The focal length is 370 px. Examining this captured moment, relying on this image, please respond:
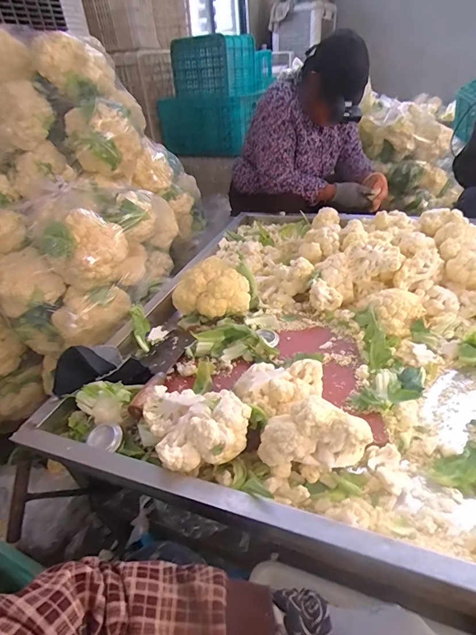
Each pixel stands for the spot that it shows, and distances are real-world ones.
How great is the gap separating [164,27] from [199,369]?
6.305 ft

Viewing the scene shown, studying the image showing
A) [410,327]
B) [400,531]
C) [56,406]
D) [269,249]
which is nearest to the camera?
[400,531]

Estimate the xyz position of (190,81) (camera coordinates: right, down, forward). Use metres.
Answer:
(-0.203, -1.009, 1.585)

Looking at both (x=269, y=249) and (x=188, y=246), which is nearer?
(x=269, y=249)

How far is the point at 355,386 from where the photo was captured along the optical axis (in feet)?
2.260

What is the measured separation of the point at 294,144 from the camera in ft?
4.305

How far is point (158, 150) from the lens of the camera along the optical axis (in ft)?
4.113

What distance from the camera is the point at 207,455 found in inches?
19.95

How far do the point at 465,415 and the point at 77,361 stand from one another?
2.843 ft

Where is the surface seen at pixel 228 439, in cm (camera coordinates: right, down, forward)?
(-1.3, 16.8, 51.2)

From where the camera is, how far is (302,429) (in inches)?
19.53

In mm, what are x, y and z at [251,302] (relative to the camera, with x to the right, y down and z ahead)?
(33, -36, 906)

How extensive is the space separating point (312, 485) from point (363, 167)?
1366 mm

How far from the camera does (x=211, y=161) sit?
202.1 centimetres

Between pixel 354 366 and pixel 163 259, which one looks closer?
pixel 354 366

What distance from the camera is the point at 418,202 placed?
6.779 ft

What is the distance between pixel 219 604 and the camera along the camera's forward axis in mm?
315

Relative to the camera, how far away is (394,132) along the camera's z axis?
1.780 m

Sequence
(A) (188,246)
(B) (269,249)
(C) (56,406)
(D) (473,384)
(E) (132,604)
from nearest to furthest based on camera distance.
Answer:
(E) (132,604), (C) (56,406), (D) (473,384), (B) (269,249), (A) (188,246)

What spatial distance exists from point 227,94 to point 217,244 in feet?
3.158

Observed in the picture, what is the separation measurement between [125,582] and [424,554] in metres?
0.311

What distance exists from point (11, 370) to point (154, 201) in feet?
2.146

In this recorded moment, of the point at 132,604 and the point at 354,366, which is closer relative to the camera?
the point at 132,604
